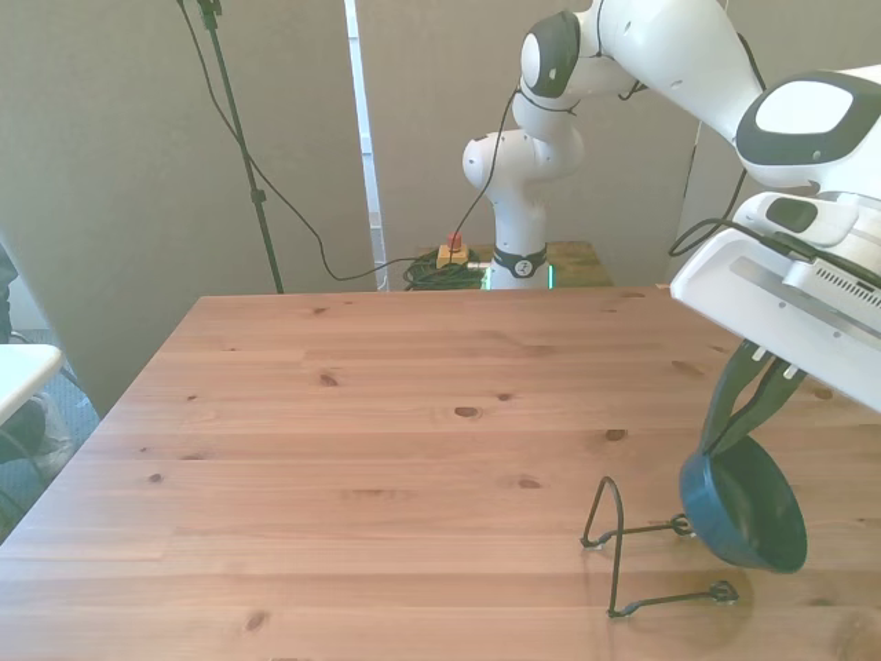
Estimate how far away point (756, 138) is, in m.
0.45
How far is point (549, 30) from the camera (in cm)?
71.4
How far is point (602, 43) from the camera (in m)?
0.69
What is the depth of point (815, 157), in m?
0.42
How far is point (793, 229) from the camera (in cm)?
40.2
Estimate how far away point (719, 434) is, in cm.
44.2
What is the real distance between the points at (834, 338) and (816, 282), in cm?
4.5
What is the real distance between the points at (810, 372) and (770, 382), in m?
0.03
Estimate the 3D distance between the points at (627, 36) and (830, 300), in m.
0.39
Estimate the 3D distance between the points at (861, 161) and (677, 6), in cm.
28.4
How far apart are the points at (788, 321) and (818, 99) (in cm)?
17.5
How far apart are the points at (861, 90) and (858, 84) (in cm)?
1.0
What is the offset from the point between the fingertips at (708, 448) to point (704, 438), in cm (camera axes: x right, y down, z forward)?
-0.8, -1.0, -1.0
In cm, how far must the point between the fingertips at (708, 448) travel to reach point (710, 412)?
3.0
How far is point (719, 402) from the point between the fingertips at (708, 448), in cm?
4.2
